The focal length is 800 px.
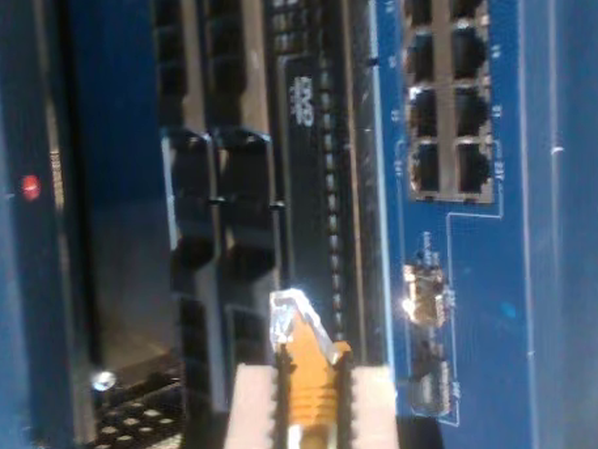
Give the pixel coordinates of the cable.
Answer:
[309,389]

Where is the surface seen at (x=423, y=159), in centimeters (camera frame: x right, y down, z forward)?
(3.3, -1.7, 20.9)

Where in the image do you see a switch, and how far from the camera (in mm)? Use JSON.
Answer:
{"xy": [495, 293], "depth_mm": 199}

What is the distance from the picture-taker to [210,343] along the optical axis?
263 mm

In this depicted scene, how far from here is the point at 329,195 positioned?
221mm

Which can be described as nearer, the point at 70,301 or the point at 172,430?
the point at 70,301

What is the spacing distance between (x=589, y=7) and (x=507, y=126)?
0.043 metres

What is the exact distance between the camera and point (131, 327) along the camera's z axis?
1.333 ft

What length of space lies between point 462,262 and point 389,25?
0.065 meters

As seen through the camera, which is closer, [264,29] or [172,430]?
[264,29]

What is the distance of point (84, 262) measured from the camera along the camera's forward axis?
37.5cm

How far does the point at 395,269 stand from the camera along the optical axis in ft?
0.723

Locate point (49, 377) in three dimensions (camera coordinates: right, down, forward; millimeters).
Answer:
(-115, 71, 375)

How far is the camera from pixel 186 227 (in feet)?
0.883

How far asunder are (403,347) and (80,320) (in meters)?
0.197

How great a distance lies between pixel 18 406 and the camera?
38.5cm

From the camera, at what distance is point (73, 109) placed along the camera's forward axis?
36.4 centimetres

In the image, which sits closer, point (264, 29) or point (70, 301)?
point (264, 29)
